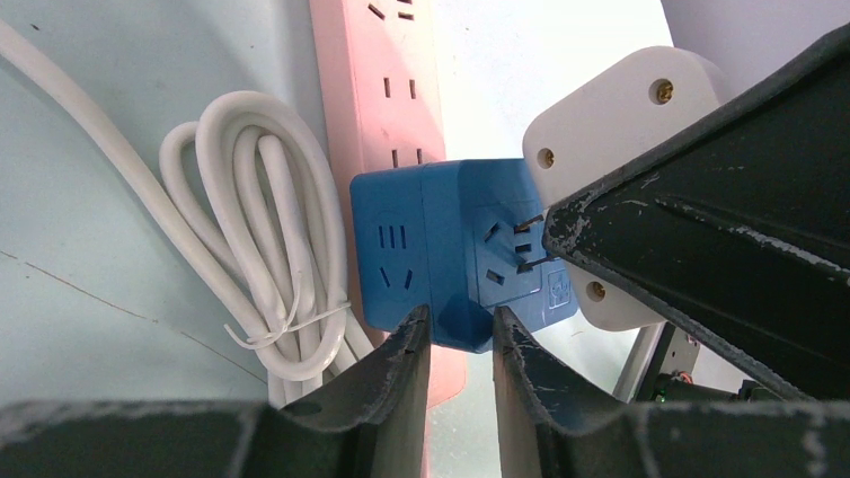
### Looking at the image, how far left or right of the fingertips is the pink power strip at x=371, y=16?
Something like 3.4 centimetres to the left.

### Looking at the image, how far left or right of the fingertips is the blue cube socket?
Just about 0.5 centimetres to the left.

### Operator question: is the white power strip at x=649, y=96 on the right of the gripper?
yes

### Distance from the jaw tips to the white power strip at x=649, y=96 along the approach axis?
It's 2.1 centimetres.

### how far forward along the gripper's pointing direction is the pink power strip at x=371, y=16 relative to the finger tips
Roughly 10.6 centimetres.

